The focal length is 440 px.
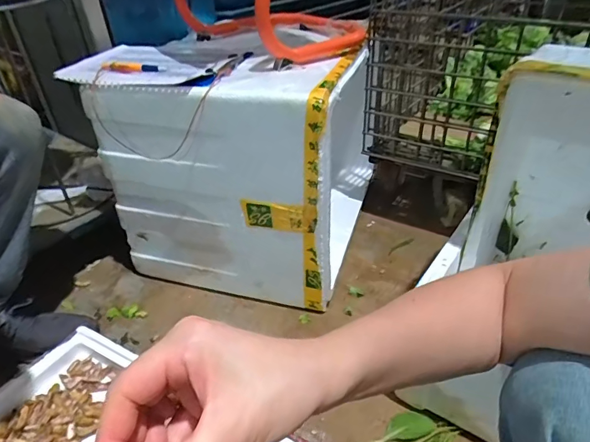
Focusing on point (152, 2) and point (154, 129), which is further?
point (152, 2)

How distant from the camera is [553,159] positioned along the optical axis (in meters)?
0.735

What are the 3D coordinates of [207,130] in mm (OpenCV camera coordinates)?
(-145, -149, 718)

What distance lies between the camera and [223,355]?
0.725 feet

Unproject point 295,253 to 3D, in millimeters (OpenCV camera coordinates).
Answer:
(1, 60, 806)

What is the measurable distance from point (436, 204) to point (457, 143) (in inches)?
6.73

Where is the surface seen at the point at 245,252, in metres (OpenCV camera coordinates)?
(-0.096, 0.061, 0.847)

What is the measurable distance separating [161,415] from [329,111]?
52.0cm

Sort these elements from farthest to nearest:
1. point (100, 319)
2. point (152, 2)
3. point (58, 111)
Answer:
point (58, 111), point (152, 2), point (100, 319)

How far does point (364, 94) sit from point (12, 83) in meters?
1.343

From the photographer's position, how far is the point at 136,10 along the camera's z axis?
105.2 cm

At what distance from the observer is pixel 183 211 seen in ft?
2.748

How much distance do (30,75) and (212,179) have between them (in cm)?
85.5

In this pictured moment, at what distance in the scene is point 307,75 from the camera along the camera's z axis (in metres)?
0.748

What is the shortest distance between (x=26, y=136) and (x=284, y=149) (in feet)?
1.324

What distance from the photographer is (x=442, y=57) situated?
4.208ft

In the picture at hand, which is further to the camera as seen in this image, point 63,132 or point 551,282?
point 63,132

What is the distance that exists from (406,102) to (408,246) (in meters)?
0.439

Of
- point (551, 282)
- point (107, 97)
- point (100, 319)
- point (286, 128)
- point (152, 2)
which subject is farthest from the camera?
point (152, 2)

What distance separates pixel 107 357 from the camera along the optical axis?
756mm

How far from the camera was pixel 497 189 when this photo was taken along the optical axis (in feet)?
2.570

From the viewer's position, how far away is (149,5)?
1.056 metres

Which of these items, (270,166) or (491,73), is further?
(491,73)
